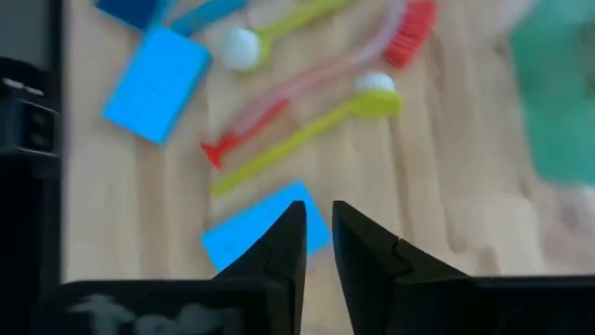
From where this photo was taken, how far away is the spot at (144, 274)?
[1] 9.9 centimeters
[2] 16.6 centimeters
[3] 28.1 centimeters
3
what is distance of the spot at (463, 227) to the camera
[1] 29.1 centimeters
[2] 54.2 centimeters
1
Compute the depth of the spot at (101, 24) in camera coordinates.
[1] 20.9 centimeters
[2] 45.3 centimeters
[3] 30.8 centimeters
3
Camera-to-spot at (497, 21) range?
[1] 19.7 centimeters
[2] 31.8 centimeters
[3] 12.2 centimeters
[4] 51.2 centimeters
2
